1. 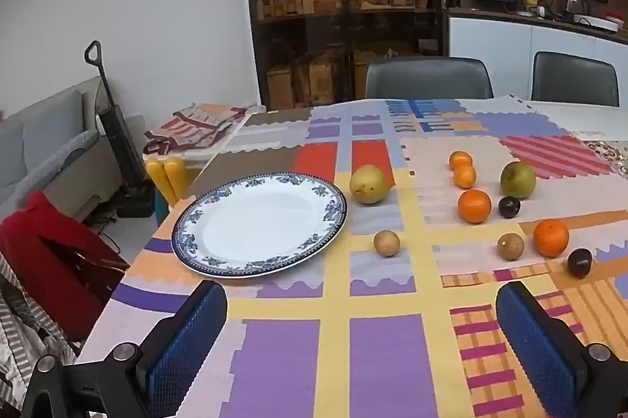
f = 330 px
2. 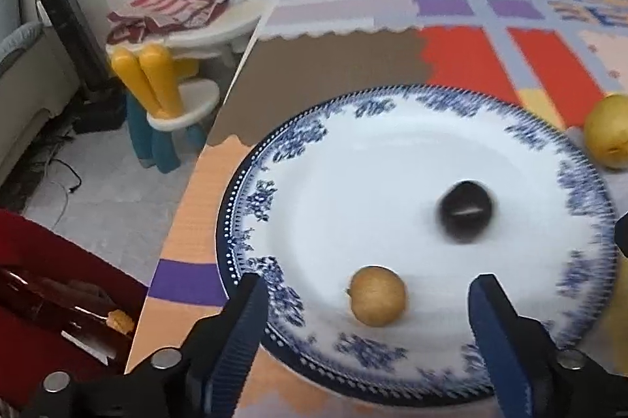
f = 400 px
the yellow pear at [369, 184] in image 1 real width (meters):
0.050
